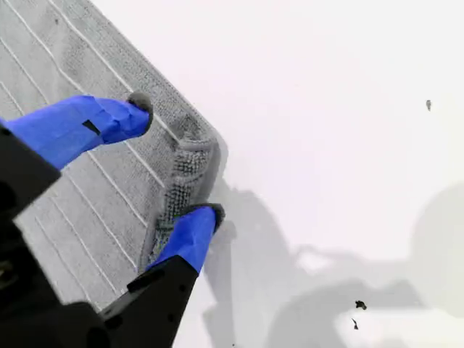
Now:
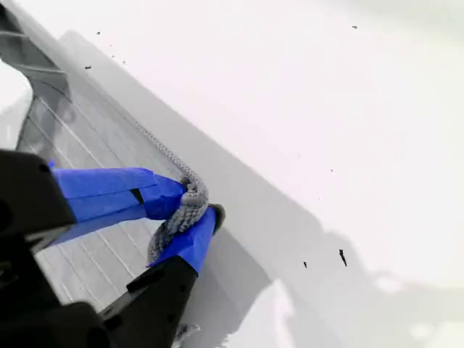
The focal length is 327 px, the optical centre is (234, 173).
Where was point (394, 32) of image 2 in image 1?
out of view
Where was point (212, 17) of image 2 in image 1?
out of view
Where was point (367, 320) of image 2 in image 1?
out of view
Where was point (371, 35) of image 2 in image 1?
out of view
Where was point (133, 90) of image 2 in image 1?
out of view
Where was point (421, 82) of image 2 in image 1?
out of view
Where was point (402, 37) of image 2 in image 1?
out of view
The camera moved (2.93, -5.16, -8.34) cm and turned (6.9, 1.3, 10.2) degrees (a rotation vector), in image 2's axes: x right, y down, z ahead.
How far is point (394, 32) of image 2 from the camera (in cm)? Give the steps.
In image 1: out of view, so can't triangulate
Depth ≈ 18.9 cm
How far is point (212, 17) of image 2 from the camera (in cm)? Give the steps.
In image 1: out of view, so can't triangulate
Depth ≈ 21.8 cm
